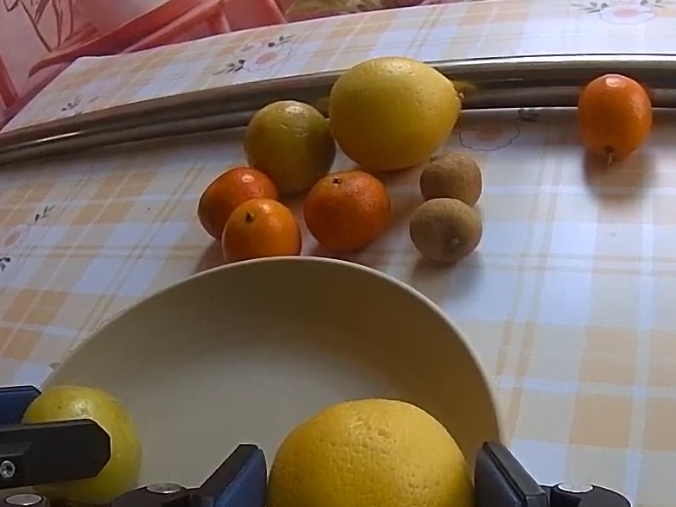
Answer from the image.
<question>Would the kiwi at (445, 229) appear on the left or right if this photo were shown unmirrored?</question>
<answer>Right</answer>
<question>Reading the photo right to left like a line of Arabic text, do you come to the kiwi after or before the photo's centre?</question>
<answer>Before</answer>
